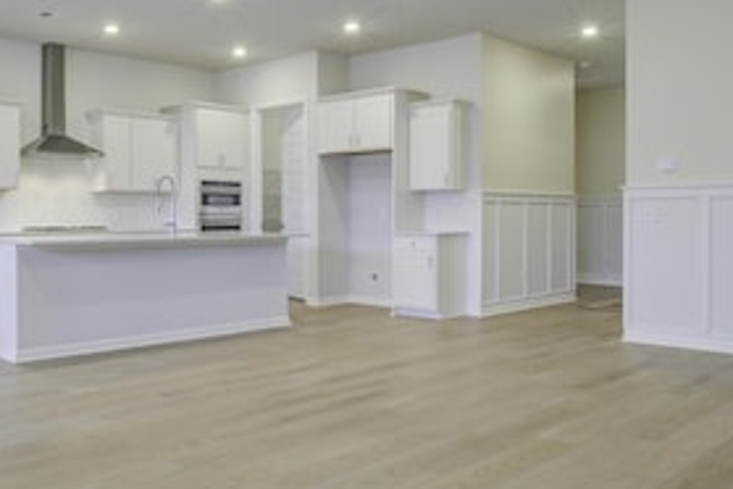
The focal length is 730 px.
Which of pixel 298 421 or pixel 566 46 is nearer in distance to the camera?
pixel 298 421

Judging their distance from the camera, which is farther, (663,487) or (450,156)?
(450,156)

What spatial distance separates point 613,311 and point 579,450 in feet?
17.2

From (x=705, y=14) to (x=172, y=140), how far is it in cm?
538

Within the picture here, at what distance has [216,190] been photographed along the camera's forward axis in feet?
28.4

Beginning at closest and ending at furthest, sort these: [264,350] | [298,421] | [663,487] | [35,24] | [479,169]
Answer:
[663,487] < [298,421] < [264,350] < [35,24] < [479,169]

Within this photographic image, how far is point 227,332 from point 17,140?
312cm

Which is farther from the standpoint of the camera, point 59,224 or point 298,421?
point 59,224

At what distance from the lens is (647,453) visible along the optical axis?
3.56m

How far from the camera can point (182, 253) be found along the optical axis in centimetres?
585

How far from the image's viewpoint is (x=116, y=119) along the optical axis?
7.94 metres

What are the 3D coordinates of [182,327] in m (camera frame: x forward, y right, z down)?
(5.81, -1.51, 0.67)

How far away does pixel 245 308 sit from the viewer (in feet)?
21.1

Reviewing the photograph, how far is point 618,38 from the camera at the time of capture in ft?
27.6

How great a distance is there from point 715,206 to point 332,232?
3.91 metres

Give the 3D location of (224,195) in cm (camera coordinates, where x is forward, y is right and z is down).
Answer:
(875, -176, -60)

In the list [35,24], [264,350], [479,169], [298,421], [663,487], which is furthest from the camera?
[479,169]

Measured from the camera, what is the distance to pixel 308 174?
8697 mm

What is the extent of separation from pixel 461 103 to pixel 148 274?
3.94 m

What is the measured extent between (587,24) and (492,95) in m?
1.08

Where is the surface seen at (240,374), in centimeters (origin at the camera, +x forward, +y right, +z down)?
(469, -83, 83)

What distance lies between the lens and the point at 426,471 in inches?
122

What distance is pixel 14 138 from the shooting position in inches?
275
